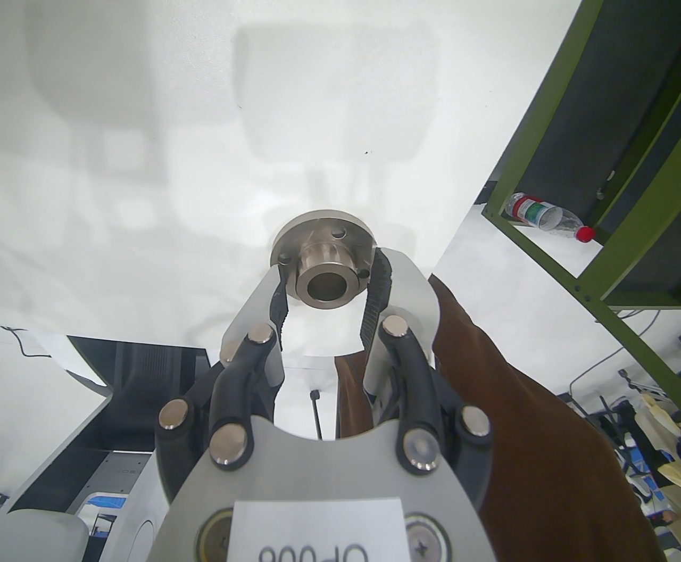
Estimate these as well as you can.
Determine the additional camera distance of pixel column 291, row 387 over pixel column 510, row 481. [m]
1.118 metres
Depth of pixel column 521, row 461 from the viewer in m?
0.299 metres
Looking at this photo, is pixel column 415, row 292 farther from the camera than pixel column 530, row 515? Return a boolean.
False
Find which of pixel column 491, row 299 and pixel column 323, row 514 lies farther from the camera.
Pixel column 491, row 299
How far apart are pixel column 491, row 299 and pixel column 291, row 387 in real space, point to point in m?
1.111 metres
Taking depth into account, what's the distance between pixel column 530, row 515 and pixel column 521, row 461 in m?
0.062 metres
